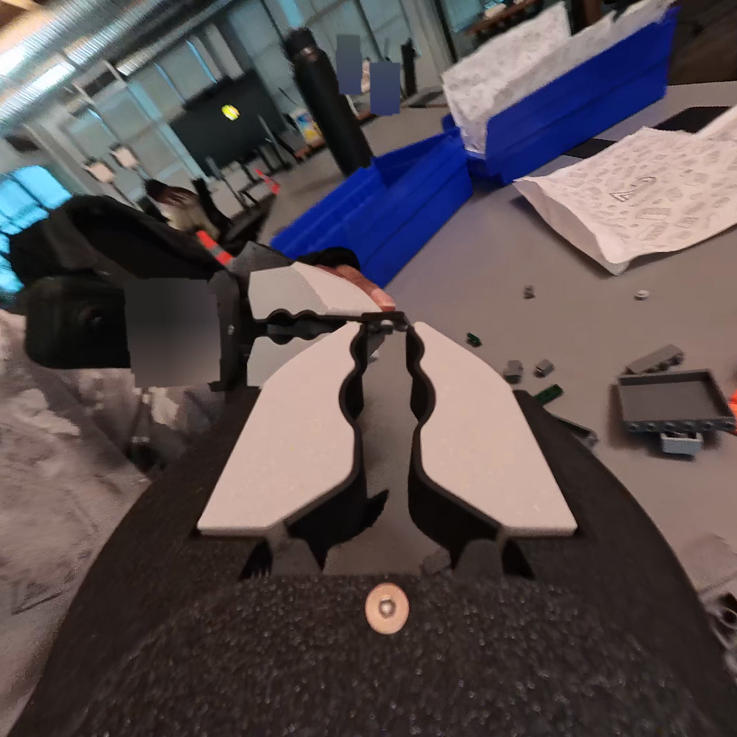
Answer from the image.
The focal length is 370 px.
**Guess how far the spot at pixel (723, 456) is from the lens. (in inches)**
7.2

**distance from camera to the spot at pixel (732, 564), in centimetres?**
15.0

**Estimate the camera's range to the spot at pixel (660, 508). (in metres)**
0.182

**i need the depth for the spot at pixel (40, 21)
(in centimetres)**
361.7

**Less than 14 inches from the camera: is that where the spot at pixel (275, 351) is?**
yes

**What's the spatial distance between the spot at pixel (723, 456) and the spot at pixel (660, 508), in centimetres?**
4.4

